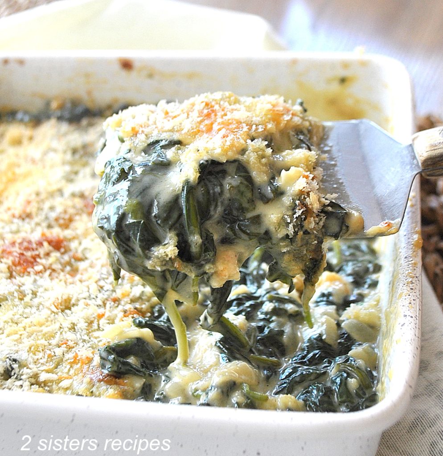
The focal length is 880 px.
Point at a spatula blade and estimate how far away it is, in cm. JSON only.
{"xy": [367, 173], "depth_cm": 36.1}
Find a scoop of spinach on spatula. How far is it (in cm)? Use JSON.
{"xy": [213, 198], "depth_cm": 31.8}
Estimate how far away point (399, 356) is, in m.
0.304
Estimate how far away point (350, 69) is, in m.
0.445
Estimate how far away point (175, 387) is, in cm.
32.8
